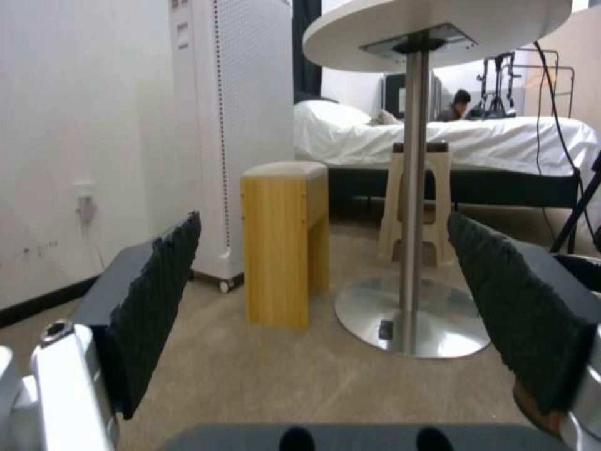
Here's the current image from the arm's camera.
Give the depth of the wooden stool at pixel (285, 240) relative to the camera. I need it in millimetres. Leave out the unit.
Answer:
1048
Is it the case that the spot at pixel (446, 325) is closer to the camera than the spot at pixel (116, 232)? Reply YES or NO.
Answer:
YES.
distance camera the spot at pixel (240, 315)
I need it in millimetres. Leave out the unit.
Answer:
1189
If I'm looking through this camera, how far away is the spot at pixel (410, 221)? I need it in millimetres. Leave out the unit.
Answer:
1083
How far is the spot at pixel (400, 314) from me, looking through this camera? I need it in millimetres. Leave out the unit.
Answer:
1136
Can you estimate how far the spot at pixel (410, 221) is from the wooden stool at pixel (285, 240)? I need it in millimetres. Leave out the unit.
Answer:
450
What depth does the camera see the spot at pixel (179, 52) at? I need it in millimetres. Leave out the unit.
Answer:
1233
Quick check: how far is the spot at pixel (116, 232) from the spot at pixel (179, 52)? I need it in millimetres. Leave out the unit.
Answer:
745
